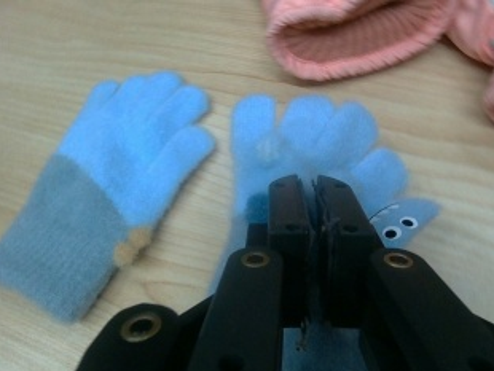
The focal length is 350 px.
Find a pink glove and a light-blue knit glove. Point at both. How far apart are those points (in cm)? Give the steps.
Pink glove: pixel (337, 39), depth ≈ 17.6 cm
Light-blue knit glove: pixel (134, 145), depth ≈ 17.3 cm
Gap in the image plane ≈ 11.6 cm
Depth gap = 17.6 - 17.3 = 0.3 cm
Distance = √(gap in the image plane² + depth gap²) = √(11.6² + 0.3²) = 11.6 cm
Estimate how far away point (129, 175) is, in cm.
16.4
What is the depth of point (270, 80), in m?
0.199
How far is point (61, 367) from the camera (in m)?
0.138
